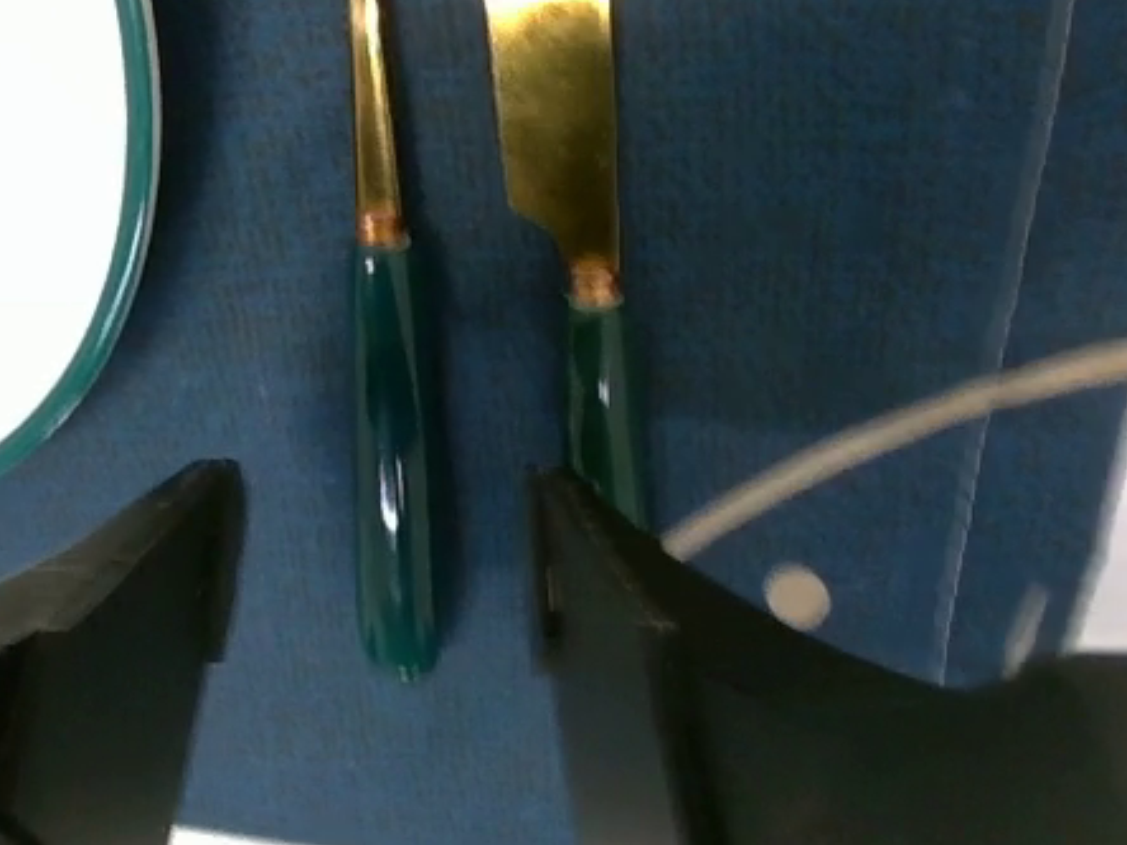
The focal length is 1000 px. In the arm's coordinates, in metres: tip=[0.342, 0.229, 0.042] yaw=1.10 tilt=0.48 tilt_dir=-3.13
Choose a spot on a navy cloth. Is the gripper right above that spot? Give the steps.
Navy cloth: at (912, 77)
Where the gripper would land: (402, 444)
Error right in the image ≈ 0.066 m
Error up in the image ≈ 0.060 m
Image right, in the arm's axes = (cos(yaw), sin(yaw)) = (cos(1.10), sin(1.10)) = (0.454, 0.891)
Image up, in the arm's axes = (-sin(yaw), cos(yaw)) = (-0.891, 0.454)
Move = error right × image right + error up × image up = 0.066 × (0.454, 0.891) + 0.060 × (-0.891, 0.454) = (-0.023, 0.086) m
Target = tip + move = (0.342, 0.229) + (-0.023, 0.086) = (0.319, 0.315) m
Distance to move = √((-0.023)² + 0.086²) = 0.089 m
Lined up (within 0.02 m)? 0.089 ≥ 0.02, so no
